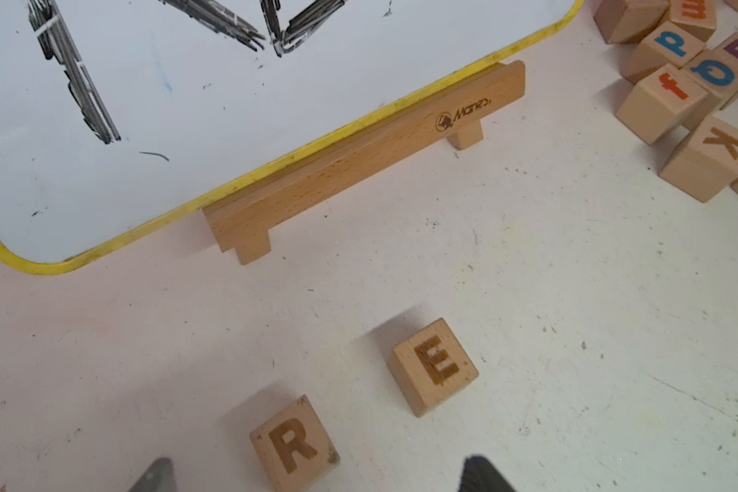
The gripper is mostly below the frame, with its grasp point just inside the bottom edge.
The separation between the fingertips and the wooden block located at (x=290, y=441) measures 10.9 centimeters.
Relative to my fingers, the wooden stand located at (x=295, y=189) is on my left.
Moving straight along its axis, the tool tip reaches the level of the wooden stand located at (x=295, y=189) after 14.7 centimeters.
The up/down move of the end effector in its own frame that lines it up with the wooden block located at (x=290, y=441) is 7.9 centimeters down.
